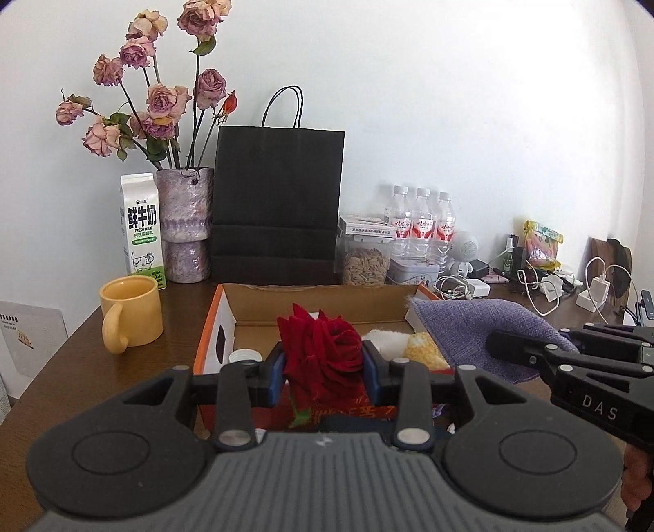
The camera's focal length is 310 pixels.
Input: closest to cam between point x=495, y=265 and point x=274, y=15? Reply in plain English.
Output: Between point x=495, y=265 and point x=274, y=15, the one that comes first in depth is point x=274, y=15.
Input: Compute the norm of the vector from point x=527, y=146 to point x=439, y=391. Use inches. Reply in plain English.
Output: As the crow flies, point x=527, y=146 to point x=439, y=391 is 37.5 inches.
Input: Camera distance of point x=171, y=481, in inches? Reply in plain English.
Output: In this image, the depth of point x=171, y=481 is roughly 1.6 inches.
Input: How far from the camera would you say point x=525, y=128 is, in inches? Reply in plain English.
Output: Point x=525, y=128 has a depth from the camera of 27.6 inches.
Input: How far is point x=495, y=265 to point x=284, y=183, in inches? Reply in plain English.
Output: The distance separating point x=495, y=265 and point x=284, y=183 is roughly 25.6 inches.
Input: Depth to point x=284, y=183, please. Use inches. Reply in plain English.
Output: Relative to the camera, point x=284, y=183 sits at a depth of 22.4 inches.
